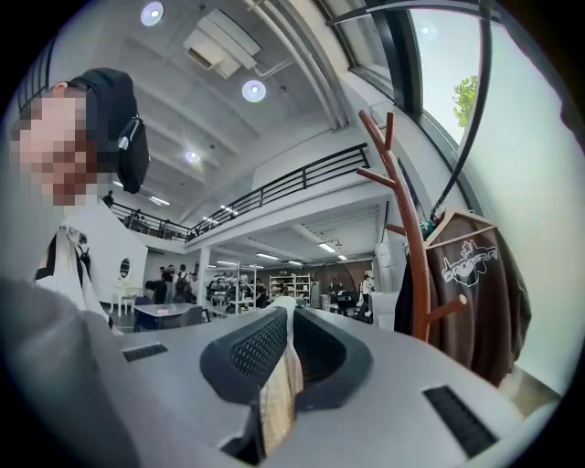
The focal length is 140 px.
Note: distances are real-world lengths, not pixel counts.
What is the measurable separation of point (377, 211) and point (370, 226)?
0.751 meters

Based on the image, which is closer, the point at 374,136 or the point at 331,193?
the point at 374,136

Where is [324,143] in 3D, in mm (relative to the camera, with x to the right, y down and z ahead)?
(825, -2309, 2894)

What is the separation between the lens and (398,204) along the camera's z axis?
0.252 meters

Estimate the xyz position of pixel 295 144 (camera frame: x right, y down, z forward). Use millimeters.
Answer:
(134, -2626, 3387)

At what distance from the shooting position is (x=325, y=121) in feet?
9.661

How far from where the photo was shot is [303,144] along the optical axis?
130.04 inches

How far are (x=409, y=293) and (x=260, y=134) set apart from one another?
547.5 centimetres

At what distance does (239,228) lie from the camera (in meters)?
3.327

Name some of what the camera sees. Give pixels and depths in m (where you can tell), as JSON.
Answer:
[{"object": "wooden coat rack", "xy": [407, 228], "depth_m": 0.228}, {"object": "cream cloth", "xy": [279, 393]}]

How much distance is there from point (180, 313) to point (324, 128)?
481.0 centimetres

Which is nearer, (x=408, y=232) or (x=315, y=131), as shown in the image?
(x=408, y=232)

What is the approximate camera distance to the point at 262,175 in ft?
12.675

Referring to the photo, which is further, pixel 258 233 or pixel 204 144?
pixel 204 144

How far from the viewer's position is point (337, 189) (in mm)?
2089

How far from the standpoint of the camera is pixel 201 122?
3.296 meters

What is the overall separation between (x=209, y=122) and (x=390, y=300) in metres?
6.338

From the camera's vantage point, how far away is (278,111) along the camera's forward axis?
10.625 feet
